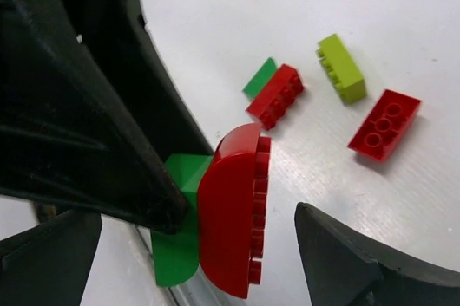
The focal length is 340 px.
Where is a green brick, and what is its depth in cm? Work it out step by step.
Location: (266, 71)
Endpoints: (247, 94), (274, 62)
Apparent size = √((274 - 247)² + (94 - 62)²) = 42 px
Real size ≈ 4.5 cm
Distance = focal length · real size / apparent size = 340 · 4.5 / 42 = 36.4 cm
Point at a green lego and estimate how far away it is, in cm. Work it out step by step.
Location: (344, 73)
Endpoints: (324, 39), (359, 99)
Apparent size = √((359 - 324)² + (99 - 39)²) = 69 px
Real size ≈ 6.9 cm
Distance = focal length · real size / apparent size = 340 · 6.9 / 69 = 34.0 cm
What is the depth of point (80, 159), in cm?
11.6
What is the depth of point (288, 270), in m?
0.305
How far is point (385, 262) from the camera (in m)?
0.082
